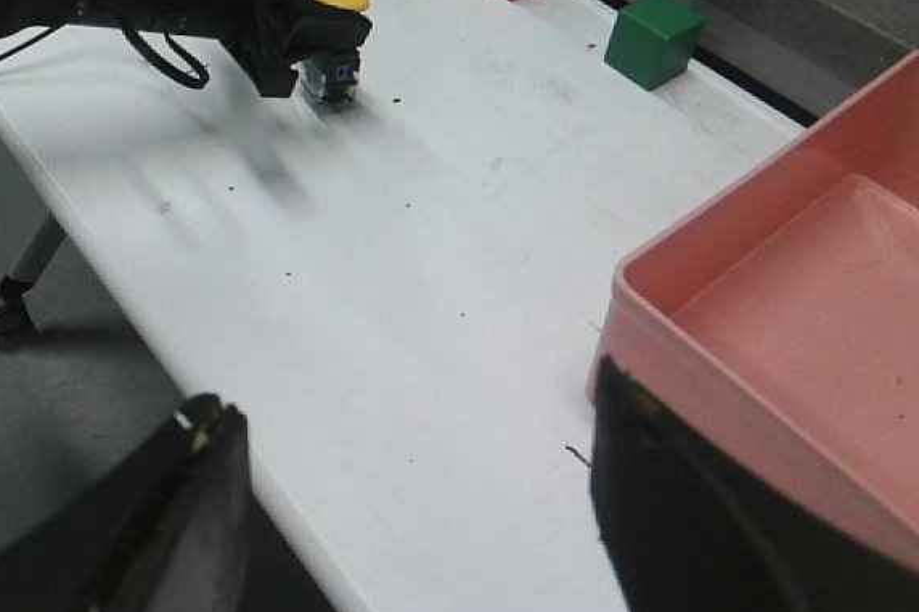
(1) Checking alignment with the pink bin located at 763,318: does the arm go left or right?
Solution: right
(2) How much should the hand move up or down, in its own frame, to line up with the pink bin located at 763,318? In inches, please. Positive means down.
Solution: 5.8
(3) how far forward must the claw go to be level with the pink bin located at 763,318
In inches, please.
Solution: 13.2
